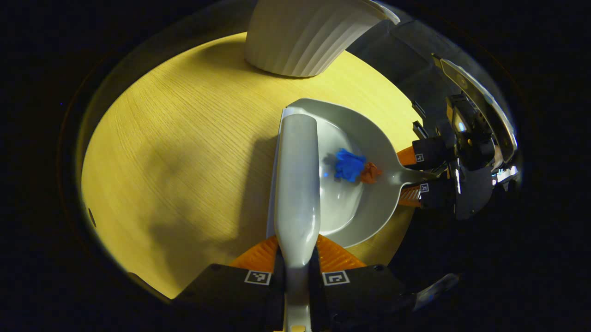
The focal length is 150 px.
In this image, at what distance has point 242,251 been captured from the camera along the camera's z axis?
0.146 m

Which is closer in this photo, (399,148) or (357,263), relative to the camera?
(357,263)

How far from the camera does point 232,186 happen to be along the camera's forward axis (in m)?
0.156

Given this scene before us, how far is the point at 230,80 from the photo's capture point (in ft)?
0.619

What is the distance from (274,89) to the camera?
0.205 m

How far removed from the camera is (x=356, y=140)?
0.681 ft

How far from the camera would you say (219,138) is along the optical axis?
0.162 metres

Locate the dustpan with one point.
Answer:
(374, 138)

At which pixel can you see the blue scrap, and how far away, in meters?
(348, 165), 0.189 meters

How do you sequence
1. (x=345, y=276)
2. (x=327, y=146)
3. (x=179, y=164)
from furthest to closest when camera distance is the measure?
1. (x=327, y=146)
2. (x=179, y=164)
3. (x=345, y=276)

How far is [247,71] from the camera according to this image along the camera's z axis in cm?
20.2

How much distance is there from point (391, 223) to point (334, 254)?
20.3 centimetres

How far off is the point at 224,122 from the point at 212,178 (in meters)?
0.084

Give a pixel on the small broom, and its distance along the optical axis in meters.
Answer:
(297, 184), 0.112 meters

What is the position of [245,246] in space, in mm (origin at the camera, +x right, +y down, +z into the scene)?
(-60, 106, 148)

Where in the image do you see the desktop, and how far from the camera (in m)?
[184,152], 0.148 m

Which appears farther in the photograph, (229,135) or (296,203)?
(229,135)

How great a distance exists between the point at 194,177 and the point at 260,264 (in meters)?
0.133

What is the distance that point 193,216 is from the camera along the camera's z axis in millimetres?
139

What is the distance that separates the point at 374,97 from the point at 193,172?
37.4 cm

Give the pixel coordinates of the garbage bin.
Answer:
[304,37]

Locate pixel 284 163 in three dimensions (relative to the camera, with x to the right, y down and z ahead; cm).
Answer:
(-0.9, -0.5, 11.9)
